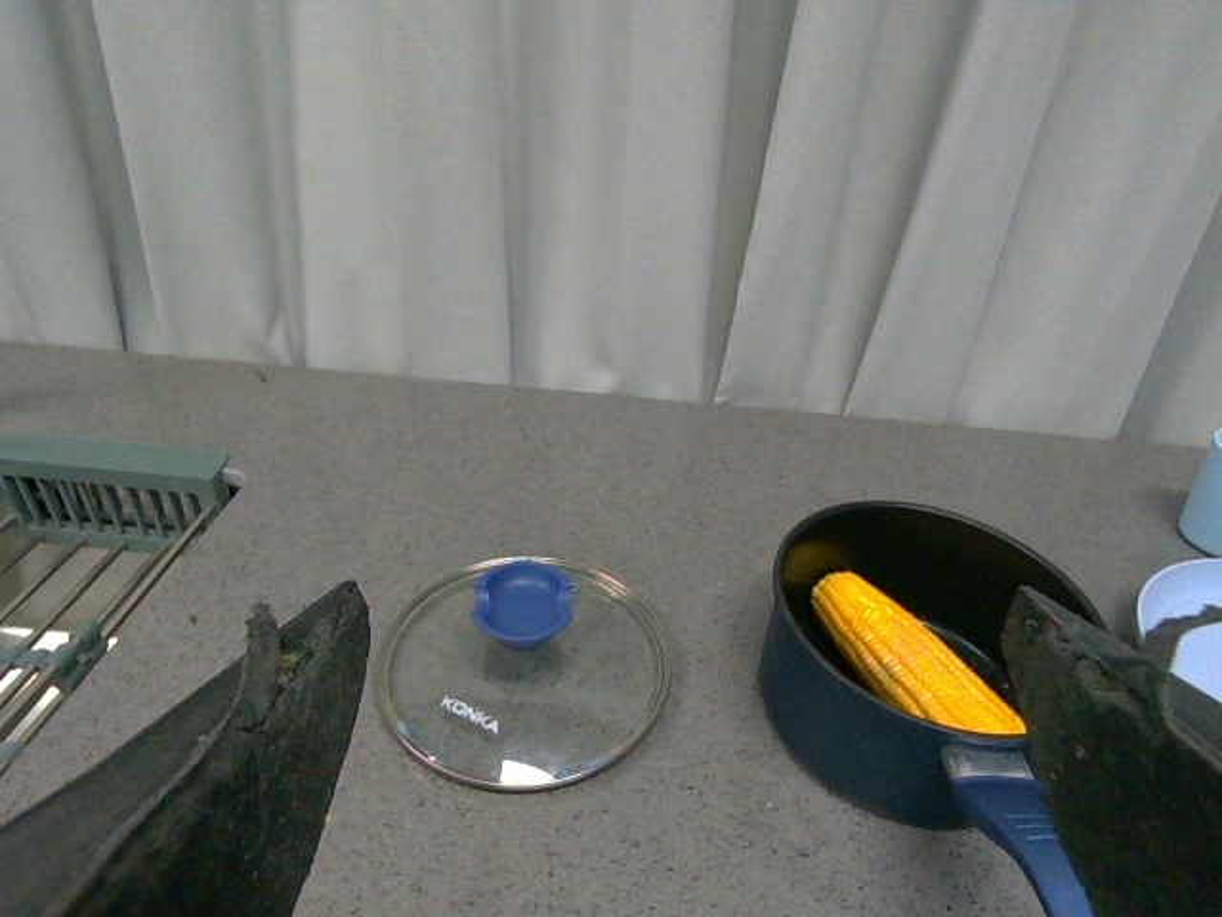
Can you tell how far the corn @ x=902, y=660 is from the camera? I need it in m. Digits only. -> 0.389
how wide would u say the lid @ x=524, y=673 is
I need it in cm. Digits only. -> 16.7
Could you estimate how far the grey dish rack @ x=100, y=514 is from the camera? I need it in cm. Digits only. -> 63.0
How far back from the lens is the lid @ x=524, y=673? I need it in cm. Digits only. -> 44.5
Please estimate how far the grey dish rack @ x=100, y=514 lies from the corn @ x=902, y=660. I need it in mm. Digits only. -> 626
